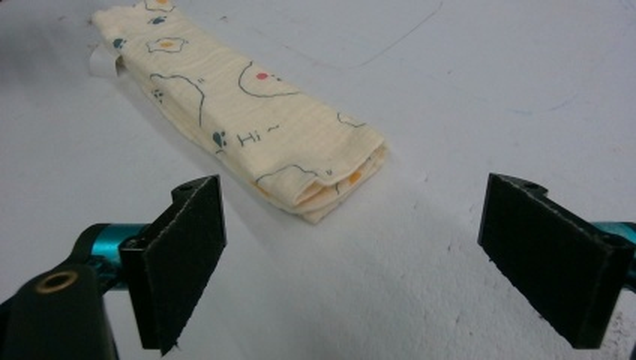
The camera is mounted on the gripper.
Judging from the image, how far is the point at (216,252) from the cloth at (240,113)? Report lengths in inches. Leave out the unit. 4.8
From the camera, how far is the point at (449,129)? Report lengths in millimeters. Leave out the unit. 205
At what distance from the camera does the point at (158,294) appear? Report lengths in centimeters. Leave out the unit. 6.7
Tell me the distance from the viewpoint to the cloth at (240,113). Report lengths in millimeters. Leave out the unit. 198
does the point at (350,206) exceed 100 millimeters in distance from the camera Yes.
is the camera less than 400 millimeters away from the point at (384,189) Yes.
